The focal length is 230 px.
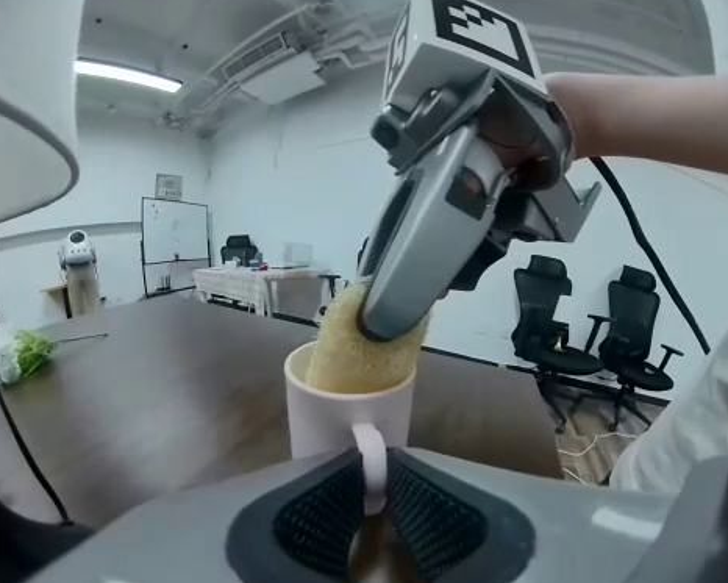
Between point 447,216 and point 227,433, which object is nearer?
point 447,216

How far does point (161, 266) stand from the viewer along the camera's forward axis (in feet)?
9.615

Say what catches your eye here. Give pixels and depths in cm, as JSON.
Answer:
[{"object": "sponge", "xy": [366, 349], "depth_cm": 11.1}, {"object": "cup", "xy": [336, 413], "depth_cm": 10.7}]

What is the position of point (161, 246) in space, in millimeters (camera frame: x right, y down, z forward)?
(-2776, -729, 2731)

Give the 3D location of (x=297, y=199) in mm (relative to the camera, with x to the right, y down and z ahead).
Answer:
(-782, -1112, 2746)

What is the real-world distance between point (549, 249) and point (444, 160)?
7.786 feet

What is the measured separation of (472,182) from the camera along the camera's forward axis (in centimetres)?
10.2

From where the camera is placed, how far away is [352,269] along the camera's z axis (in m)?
2.535

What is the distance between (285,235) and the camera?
2.877m

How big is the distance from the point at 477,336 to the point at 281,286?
2393 mm

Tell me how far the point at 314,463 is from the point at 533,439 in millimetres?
226

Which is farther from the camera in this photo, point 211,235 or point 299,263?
point 211,235

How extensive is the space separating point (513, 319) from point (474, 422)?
2146 mm

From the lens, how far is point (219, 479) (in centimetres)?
12.5

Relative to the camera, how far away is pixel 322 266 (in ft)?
8.809

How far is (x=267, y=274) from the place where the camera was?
5.871 feet

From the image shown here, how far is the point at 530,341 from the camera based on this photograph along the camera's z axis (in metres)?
1.622

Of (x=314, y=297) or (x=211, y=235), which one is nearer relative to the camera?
(x=314, y=297)
